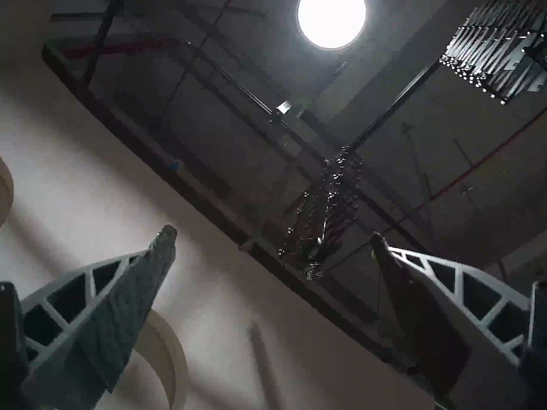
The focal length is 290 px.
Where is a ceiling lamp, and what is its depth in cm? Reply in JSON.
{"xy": [330, 13], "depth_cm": 170.8}
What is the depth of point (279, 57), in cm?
323.0
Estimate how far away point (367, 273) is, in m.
4.176
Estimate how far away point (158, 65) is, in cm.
380.3
